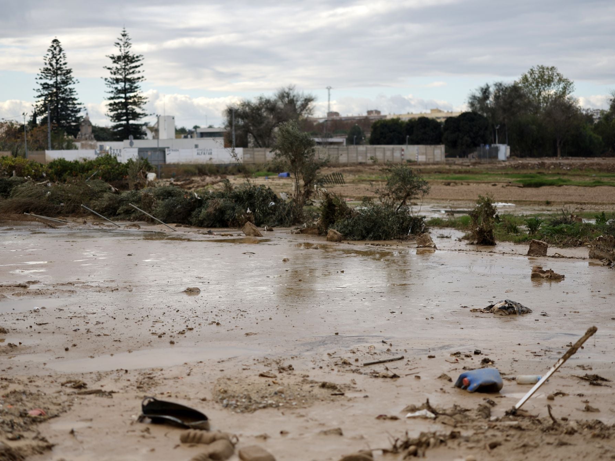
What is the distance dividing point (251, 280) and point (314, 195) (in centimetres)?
1065

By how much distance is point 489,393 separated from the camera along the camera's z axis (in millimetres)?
5284

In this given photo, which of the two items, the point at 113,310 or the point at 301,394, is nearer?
the point at 301,394

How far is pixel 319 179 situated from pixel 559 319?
45.3 ft

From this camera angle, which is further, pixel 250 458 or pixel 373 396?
pixel 373 396

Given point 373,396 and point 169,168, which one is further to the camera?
point 169,168

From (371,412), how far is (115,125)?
7206 centimetres

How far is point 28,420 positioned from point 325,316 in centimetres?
425

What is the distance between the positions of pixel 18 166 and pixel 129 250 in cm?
1779

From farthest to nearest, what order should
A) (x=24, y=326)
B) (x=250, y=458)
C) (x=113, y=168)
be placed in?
(x=113, y=168), (x=24, y=326), (x=250, y=458)

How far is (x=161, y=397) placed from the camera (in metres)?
5.14

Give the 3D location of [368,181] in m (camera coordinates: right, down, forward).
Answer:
(3.86, -3.11, 41.78)

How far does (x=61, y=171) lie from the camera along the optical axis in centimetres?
2978

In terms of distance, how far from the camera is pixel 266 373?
5.75 metres

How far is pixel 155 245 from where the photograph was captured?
16115mm

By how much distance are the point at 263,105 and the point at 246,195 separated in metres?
59.8

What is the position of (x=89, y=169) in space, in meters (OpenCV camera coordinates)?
(-9.64, -2.68, 29.20)

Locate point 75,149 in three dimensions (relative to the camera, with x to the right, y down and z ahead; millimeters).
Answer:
(-21712, -7588, 61817)

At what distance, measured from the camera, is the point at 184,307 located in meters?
8.68

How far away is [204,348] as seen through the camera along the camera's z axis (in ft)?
22.1

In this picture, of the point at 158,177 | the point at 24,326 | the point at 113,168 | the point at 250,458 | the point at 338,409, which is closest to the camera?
the point at 250,458

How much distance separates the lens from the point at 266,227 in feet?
64.5

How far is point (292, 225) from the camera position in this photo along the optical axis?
20529 mm
